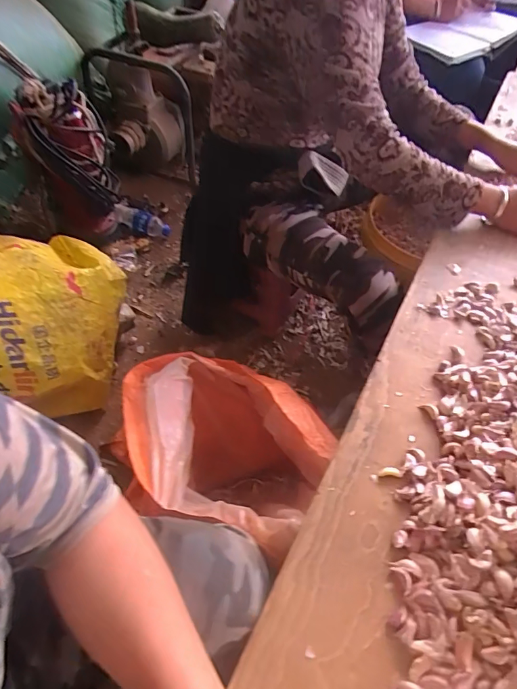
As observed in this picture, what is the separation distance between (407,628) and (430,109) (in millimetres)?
1000

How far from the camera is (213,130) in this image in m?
0.905

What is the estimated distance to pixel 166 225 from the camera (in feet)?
4.786

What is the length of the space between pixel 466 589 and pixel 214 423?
499 mm

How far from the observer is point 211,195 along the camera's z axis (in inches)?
50.77

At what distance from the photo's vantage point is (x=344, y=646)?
1.266ft

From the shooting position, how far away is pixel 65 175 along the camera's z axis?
3.701 feet

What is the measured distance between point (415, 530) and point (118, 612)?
29.0cm

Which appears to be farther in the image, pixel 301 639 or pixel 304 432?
pixel 304 432

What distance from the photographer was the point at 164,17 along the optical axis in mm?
1459

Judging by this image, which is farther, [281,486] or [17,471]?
[281,486]

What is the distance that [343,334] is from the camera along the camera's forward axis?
3.967ft

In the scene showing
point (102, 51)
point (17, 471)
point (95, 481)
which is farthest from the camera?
point (102, 51)

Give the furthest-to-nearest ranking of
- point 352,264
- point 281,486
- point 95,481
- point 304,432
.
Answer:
point 281,486 → point 352,264 → point 304,432 → point 95,481

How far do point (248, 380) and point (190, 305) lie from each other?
25.10 inches

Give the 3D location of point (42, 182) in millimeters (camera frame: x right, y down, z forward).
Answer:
(-633, -476, 1274)

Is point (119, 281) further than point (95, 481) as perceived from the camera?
Yes

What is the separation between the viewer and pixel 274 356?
1.150 metres

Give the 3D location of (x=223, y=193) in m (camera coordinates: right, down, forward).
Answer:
(-0.100, -0.431, 1.240)

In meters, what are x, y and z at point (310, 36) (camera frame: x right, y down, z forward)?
(0.081, -0.483, 0.680)

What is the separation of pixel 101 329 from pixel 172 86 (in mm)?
957

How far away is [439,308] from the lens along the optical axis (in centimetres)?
66.4

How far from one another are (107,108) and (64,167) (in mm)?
618
